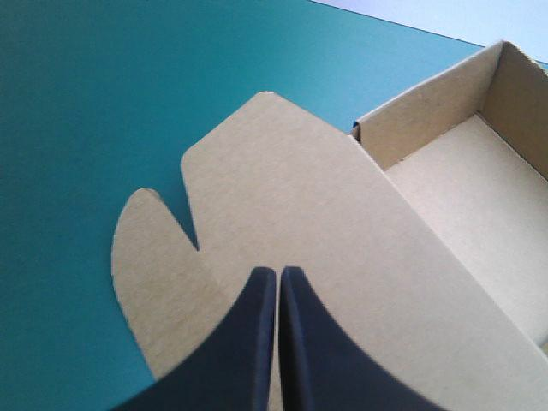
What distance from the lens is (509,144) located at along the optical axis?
1.610ft

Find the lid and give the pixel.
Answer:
(282, 196)

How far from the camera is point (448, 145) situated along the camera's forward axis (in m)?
0.491

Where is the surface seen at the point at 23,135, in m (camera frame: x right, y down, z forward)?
(-0.302, -0.060, 0.516)

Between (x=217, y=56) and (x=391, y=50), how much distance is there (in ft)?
0.758

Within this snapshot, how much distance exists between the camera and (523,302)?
0.410 m

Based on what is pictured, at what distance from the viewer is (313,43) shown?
22.60 inches

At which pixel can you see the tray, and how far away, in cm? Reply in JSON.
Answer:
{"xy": [489, 196], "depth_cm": 46.1}

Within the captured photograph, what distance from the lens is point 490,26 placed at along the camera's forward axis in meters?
0.574

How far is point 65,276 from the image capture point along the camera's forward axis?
43.7 cm

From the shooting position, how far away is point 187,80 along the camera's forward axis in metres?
0.551

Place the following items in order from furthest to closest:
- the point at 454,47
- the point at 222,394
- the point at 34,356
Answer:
the point at 454,47
the point at 34,356
the point at 222,394

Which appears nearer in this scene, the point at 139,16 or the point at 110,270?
the point at 110,270

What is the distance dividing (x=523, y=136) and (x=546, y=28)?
0.207m

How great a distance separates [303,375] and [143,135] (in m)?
0.481

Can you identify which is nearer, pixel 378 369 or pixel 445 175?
pixel 378 369

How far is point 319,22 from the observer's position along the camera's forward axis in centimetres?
59.1

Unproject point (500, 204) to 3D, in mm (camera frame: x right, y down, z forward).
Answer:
(243, 20, 457)

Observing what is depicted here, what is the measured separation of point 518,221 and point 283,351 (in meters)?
0.429
